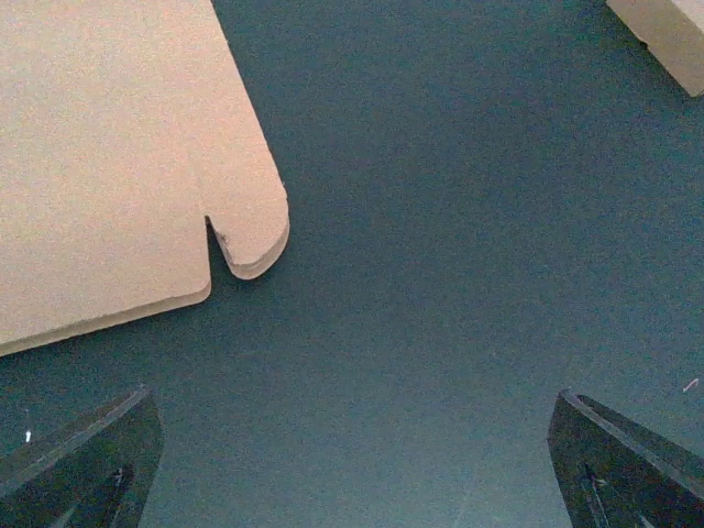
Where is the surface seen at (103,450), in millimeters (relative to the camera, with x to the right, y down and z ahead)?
(-44, 32, 75)

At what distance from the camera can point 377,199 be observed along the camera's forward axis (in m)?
0.362

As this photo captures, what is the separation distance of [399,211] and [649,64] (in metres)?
0.461

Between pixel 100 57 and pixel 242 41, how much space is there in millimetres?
122

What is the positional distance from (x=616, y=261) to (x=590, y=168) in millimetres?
106

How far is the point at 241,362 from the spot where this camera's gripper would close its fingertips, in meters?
0.203

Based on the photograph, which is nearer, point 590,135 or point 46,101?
point 46,101

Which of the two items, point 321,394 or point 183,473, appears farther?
point 321,394

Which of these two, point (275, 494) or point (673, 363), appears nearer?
point (275, 494)

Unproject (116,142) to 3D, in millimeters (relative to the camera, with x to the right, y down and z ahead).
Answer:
(-172, -91, 311)

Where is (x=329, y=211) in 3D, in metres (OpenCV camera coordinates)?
(-0.019, -0.044, 0.346)

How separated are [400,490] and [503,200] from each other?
0.859 feet

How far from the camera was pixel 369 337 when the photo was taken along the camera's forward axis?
1.024 feet

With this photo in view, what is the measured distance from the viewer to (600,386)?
13.61 inches

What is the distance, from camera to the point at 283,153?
1.171 ft

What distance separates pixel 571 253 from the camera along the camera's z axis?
1.292 feet

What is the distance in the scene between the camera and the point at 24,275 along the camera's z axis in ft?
0.849

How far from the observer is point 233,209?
0.312 meters

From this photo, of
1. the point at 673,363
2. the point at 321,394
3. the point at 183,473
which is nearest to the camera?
the point at 183,473

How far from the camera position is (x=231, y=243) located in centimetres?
29.4

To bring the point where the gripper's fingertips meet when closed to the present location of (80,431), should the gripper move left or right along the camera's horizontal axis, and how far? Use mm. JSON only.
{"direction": "left", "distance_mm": 46}

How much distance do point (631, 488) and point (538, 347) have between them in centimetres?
29.7

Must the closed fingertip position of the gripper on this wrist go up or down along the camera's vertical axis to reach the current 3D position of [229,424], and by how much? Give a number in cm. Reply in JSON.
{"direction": "down", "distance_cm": 6.4}

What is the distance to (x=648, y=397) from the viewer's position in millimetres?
353

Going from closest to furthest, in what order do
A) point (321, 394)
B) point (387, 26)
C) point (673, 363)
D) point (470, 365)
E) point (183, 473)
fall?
point (183, 473), point (321, 394), point (470, 365), point (673, 363), point (387, 26)

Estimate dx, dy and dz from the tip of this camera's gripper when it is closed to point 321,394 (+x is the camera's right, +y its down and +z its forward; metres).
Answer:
(-0.021, 0.052, 0.192)

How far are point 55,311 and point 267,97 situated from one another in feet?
0.778
